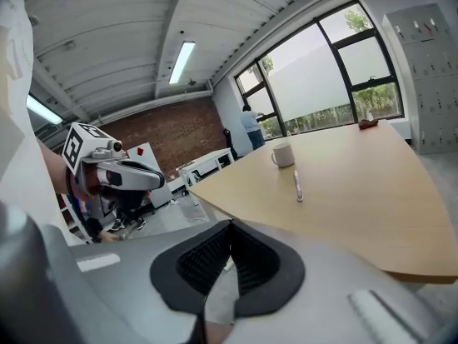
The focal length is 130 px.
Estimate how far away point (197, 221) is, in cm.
160.3
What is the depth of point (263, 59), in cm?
252.4
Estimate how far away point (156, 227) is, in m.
1.767
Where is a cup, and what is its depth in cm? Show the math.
Position in the image: (281, 154)
Edges: (272, 159), (292, 152)
Span in the image = √((292 - 272)² + (159 - 152)²) = 21 px
True span ≈ 8.9 cm
Depth = focal length · true span / span in the image = 130 · 8.9 / 21 = 55.1 cm
